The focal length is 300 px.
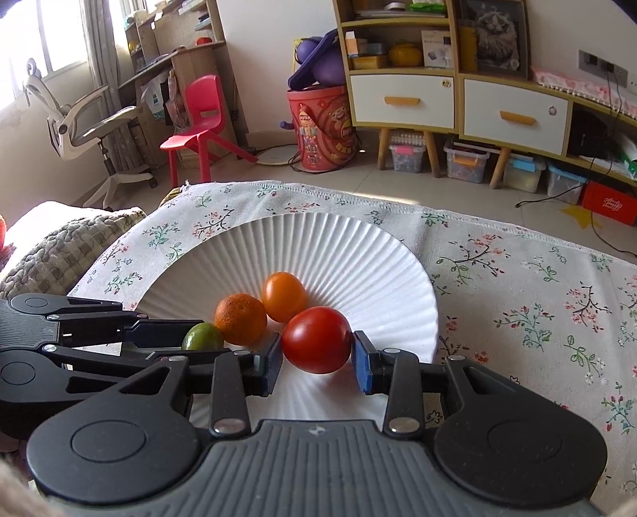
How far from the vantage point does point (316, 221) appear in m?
0.242

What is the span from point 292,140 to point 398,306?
1.462 metres

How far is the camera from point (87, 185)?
1.468 metres

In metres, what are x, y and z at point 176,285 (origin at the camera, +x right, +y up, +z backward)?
(-0.113, -0.012, -0.222)

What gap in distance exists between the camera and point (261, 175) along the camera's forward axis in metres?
1.261

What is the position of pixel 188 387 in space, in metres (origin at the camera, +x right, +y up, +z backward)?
(-0.039, -0.036, -0.079)

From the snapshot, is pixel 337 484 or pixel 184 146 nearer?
pixel 337 484

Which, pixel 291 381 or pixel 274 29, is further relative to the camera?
pixel 274 29

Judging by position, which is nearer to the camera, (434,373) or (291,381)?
(434,373)

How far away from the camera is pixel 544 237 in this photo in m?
0.243

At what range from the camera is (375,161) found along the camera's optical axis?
1174mm

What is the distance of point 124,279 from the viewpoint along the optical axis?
0.288 meters

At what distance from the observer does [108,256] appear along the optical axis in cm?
32.2

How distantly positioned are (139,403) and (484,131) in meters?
1.048

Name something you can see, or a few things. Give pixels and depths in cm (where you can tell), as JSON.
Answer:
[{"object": "red chair", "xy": [199, 123], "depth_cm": 126.8}, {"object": "floral cloth", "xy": [538, 302], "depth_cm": 19.1}, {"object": "mandarin", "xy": [240, 323], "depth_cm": 18.7}, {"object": "orange tomato", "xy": [284, 295], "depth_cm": 19.8}, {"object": "knitted cushion", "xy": [60, 255]}, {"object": "white ribbed plate", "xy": [358, 263], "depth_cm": 21.2}]

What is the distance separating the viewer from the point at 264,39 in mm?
1119

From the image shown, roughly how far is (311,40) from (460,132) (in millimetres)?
655

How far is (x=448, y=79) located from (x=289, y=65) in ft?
2.645
